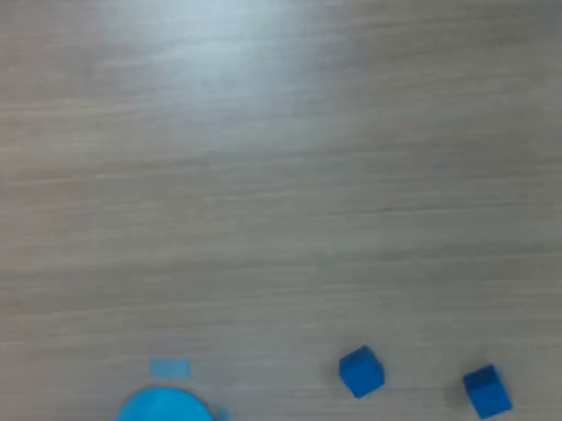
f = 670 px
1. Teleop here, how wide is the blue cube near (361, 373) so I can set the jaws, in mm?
31
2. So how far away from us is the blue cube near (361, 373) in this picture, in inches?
19.6
